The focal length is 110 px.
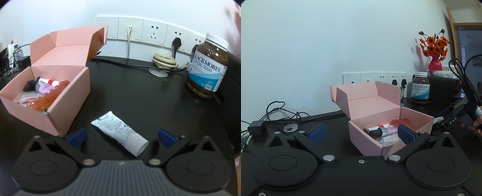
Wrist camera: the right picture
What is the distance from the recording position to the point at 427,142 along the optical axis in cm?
7.7

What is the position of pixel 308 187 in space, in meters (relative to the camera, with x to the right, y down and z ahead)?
(-0.024, 0.041, 0.035)

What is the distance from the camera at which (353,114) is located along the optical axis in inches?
10.81

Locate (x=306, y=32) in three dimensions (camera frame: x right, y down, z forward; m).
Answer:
(-0.232, -0.277, 0.374)

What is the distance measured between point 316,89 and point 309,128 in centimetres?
18.2

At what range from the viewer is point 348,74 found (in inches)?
19.56

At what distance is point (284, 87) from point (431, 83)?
2.377 feet

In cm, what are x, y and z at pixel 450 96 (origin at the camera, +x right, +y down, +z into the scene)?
(46.0, -0.8, 45.0)

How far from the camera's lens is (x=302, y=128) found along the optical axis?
31.6cm

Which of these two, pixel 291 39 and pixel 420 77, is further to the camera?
pixel 420 77

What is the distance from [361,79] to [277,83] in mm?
380

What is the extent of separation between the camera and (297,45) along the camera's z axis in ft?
1.210

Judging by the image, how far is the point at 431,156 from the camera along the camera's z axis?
5.4 cm

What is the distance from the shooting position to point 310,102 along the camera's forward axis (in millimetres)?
436

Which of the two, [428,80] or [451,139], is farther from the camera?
[428,80]

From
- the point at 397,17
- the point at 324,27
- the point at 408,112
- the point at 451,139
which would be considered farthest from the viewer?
the point at 397,17

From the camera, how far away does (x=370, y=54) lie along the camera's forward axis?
0.540 meters

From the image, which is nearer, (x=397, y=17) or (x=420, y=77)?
(x=420, y=77)

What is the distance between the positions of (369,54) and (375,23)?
0.644 ft

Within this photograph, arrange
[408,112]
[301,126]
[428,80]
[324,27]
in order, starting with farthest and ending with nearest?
[428,80], [324,27], [301,126], [408,112]

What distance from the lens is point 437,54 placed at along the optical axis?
62.1 centimetres

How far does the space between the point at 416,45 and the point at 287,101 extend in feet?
2.926

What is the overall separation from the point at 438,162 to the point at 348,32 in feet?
1.816
